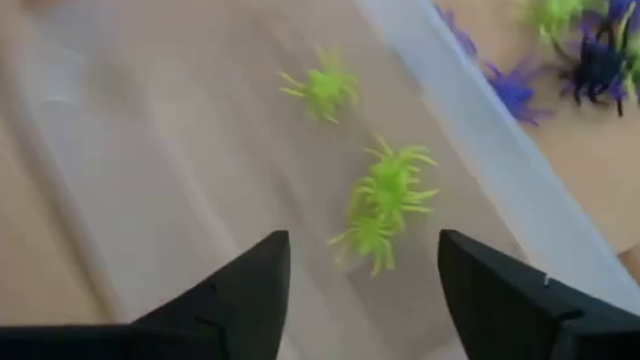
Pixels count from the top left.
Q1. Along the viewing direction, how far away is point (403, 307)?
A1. 6.3 inches

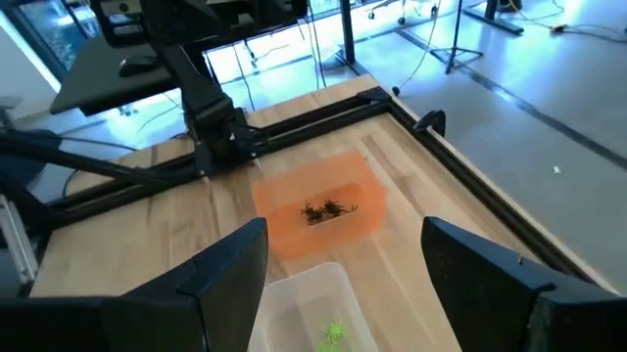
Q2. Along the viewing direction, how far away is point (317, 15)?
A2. 129.0 inches

